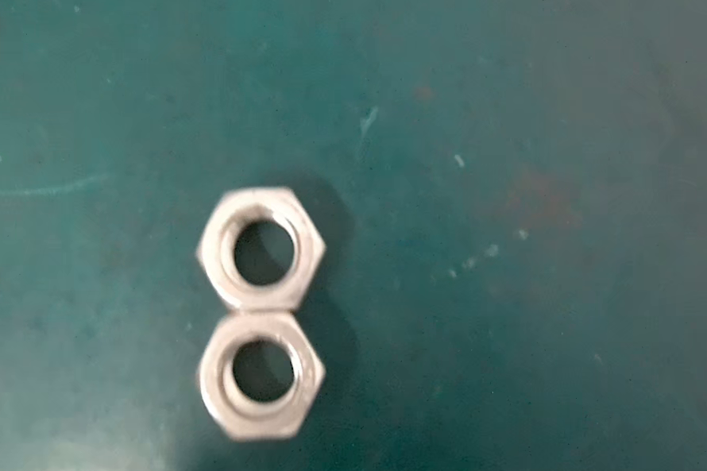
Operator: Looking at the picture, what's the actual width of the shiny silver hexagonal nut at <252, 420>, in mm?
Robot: 25 mm wide.
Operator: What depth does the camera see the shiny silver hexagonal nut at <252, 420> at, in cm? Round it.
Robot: 11 cm or so.
